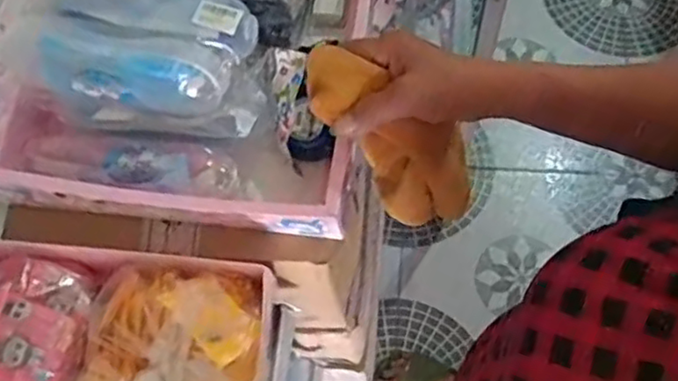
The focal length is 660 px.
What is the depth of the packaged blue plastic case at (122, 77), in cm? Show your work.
Edge pixels: (10, 51), (265, 101)
Real span ~ 20.3 cm
Span in pixels = sqrt((265 - 10)**2 + (101 - 51)**2) = 260 px
Distance = focal length * real span / span in pixels = 660 * 20.3 / 260 = 51.5 cm
